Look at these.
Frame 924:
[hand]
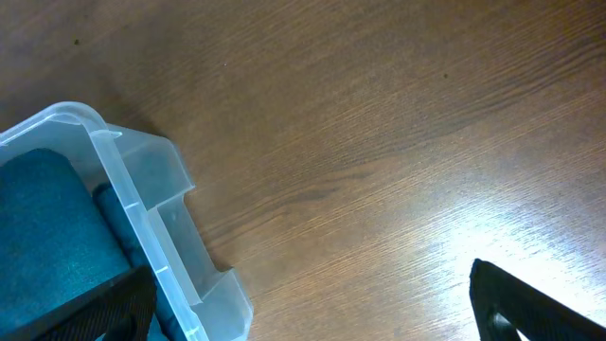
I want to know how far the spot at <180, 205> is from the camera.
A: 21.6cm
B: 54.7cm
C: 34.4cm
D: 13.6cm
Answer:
C
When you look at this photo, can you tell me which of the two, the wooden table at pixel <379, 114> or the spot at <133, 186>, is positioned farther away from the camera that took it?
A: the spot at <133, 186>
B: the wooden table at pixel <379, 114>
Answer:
B
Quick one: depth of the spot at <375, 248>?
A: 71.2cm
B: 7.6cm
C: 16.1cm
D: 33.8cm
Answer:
D
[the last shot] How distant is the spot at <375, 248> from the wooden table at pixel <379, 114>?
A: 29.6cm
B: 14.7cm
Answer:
B
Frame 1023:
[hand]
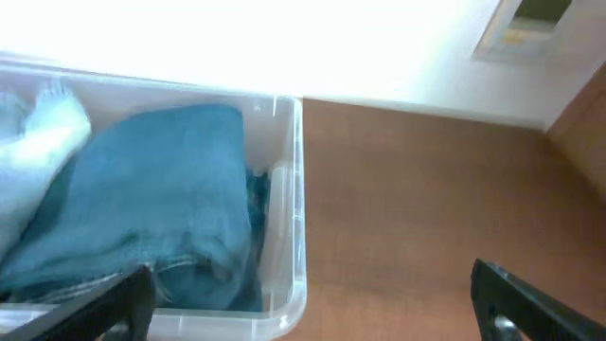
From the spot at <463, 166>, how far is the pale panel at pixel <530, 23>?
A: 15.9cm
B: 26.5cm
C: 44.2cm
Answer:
B
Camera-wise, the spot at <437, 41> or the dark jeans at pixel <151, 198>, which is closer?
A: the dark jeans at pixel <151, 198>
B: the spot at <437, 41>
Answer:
A
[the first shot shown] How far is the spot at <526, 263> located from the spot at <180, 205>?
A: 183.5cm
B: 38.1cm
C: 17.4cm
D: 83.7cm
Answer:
B
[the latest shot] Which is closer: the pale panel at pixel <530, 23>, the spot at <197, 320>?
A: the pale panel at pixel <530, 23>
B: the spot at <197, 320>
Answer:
B
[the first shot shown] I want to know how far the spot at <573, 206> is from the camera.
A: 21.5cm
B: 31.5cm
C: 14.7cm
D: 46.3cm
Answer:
B
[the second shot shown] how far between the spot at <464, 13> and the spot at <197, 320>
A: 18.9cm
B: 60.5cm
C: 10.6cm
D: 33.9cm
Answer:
B
